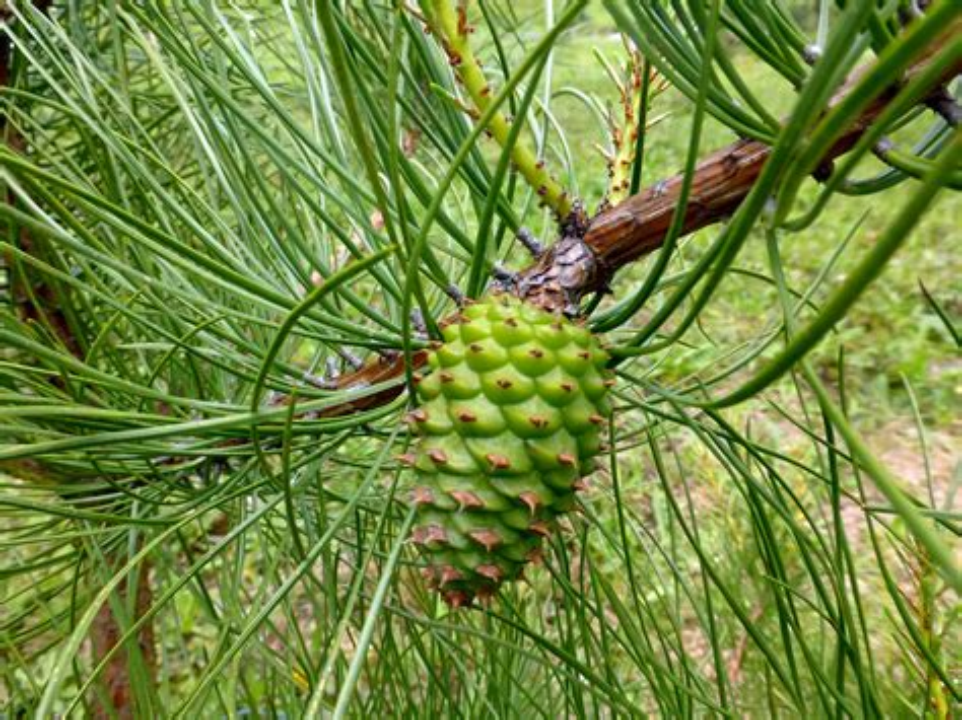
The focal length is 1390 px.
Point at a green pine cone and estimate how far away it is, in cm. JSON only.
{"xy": [500, 441], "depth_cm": 36.4}
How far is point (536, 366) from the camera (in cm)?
36.4
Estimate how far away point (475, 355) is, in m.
0.367
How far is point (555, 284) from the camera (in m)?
0.400
